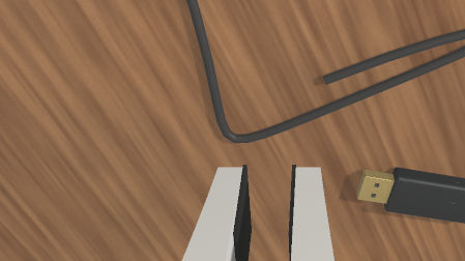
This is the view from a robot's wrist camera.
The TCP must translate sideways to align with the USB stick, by 53 mm to the right.
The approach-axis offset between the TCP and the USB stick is 99 mm.
